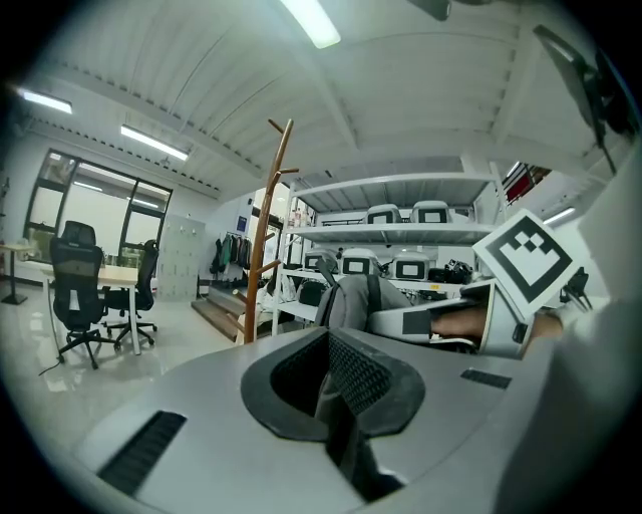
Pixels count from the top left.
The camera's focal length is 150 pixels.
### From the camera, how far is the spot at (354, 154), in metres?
1.855

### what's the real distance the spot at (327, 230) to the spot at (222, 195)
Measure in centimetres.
382.8

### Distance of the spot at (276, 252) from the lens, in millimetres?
5927

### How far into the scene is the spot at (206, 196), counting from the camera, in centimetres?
326.6

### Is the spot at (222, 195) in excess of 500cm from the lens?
no

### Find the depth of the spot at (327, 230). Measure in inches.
50.3

